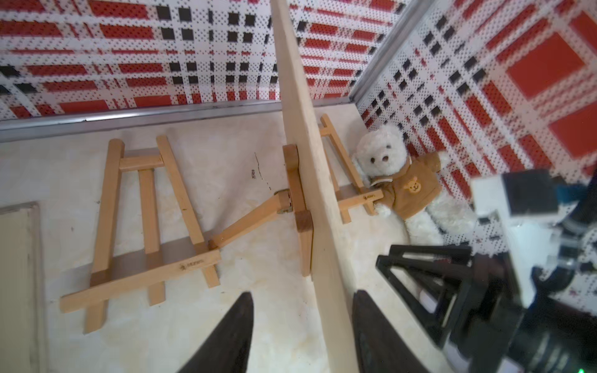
Input: If the hand keeps moving straight where it points, how far until the fingertips are level with the wooden leg at pixel [110, 187]?
Output: Around 24.1 centimetres to go.
Input: Align with the wooden easel at pixel [106, 288]: left or right?
Output: Pretty sure it's left.
Input: What lateral correction lines the TCP up with the wooden leg at pixel [110, 187]?
Output: 31.2 centimetres left or so.
Input: What's the depth to the wooden easel at pixel [106, 288]?
Output: Roughly 28.2 centimetres from the viewpoint.
